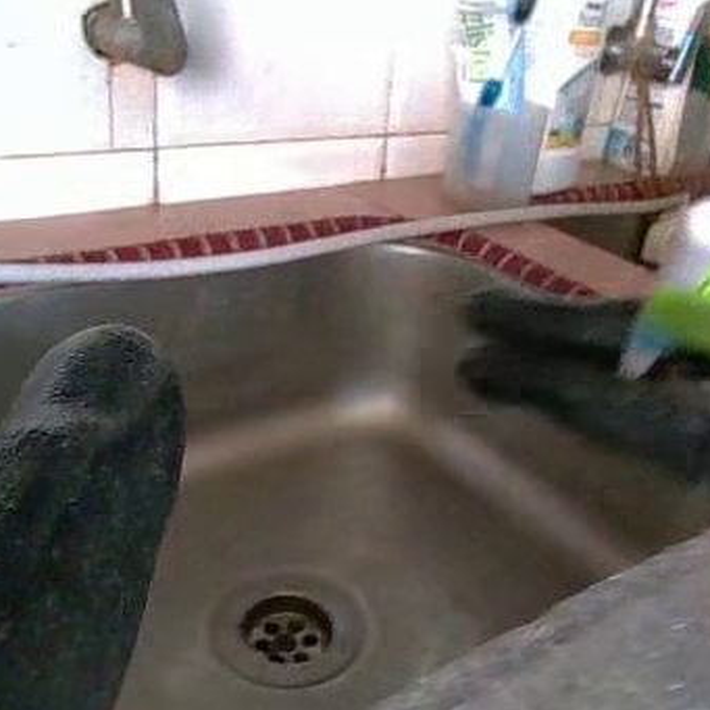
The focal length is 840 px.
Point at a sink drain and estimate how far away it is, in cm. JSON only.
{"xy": [288, 629], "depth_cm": 45.6}
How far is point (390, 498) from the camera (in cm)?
55.6
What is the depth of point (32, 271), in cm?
43.4
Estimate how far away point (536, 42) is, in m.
0.632
